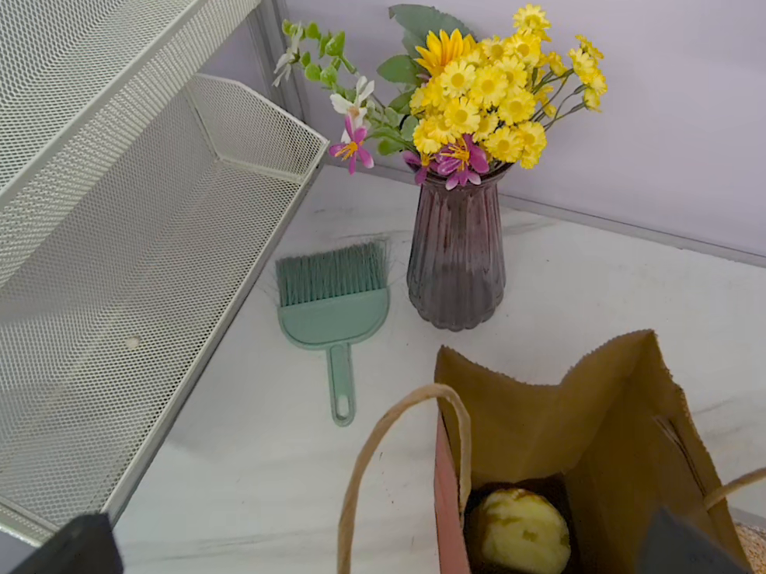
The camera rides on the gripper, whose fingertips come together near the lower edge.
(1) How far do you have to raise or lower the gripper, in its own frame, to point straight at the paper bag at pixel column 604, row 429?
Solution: Down by 0.135 m.
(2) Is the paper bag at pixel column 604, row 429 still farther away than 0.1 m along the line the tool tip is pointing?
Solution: Yes.
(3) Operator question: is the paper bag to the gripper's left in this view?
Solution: No.
